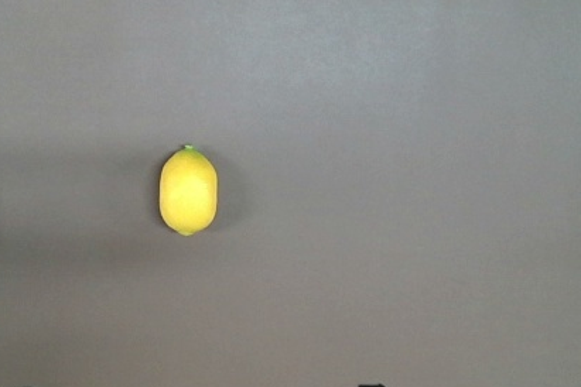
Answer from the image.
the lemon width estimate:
5.7 cm.
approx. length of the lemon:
9.0 cm.
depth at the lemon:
53.6 cm.
